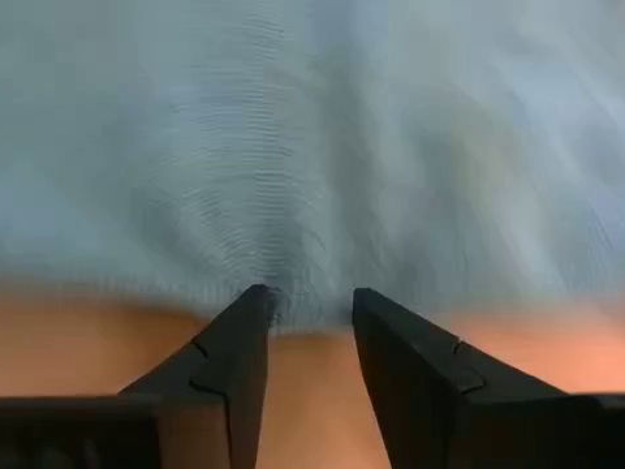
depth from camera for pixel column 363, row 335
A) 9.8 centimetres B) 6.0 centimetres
A
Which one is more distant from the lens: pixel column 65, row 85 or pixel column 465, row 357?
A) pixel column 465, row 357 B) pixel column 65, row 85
B
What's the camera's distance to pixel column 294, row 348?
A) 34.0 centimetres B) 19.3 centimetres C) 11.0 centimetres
C
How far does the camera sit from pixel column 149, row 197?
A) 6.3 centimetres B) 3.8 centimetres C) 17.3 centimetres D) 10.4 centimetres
D
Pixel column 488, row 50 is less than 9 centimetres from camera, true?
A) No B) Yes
A
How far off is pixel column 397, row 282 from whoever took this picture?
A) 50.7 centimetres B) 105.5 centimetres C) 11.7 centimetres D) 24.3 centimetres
C
